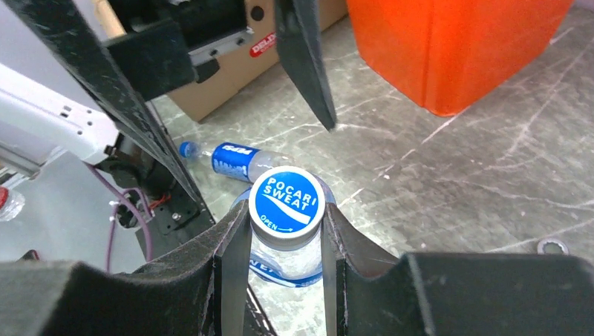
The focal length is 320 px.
Query: Tell which is farther away: the surface at (243, 291) or the surface at (125, 70).
Result: the surface at (125, 70)
Query: Depth estimate for the surface at (54, 195), please.
Result: 65.9 cm
Query: From the camera, how far is the surface at (232, 213)?
Result: 12.3 cm
Query: Where along the depth axis is the surface at (428, 156), counting from the camera?
Result: 47.6 cm
Query: Compared with the surface at (349, 280), is the surface at (345, 82) closer to the camera?
Result: no
Query: what's the real distance the surface at (232, 213) to the surface at (345, 82)
Result: 51.0 cm
